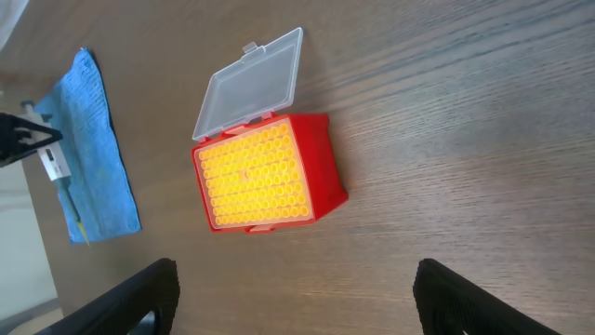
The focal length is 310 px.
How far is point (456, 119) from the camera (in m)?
0.214
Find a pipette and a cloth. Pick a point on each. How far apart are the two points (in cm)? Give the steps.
Pipette: at (54, 163), depth ~ 53.2 cm
Cloth: at (98, 148), depth ~ 52.1 cm
Difference in the image plane ~ 8.9 cm
Depth difference = 53.2 - 52.1 = 1.1 cm
Straight-line distance = sqrt(difference in the image plane**2 + depth difference**2) = sqrt(8.9**2 + 1.1**2) = 9.0 cm
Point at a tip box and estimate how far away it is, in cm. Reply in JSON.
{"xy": [265, 177], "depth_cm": 24.9}
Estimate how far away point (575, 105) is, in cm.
17.9
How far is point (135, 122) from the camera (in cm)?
44.9
